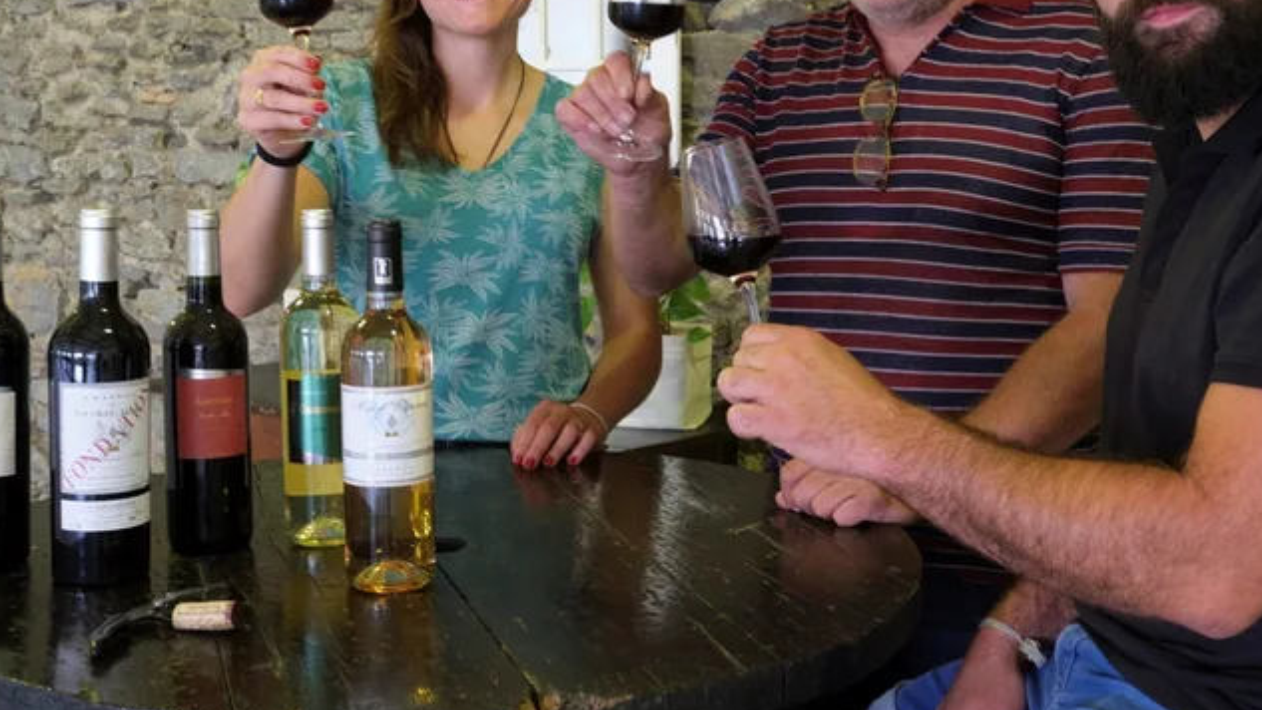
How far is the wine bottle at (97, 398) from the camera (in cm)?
146.9
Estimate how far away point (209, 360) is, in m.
1.55
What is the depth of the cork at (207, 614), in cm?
139.3
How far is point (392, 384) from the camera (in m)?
1.50
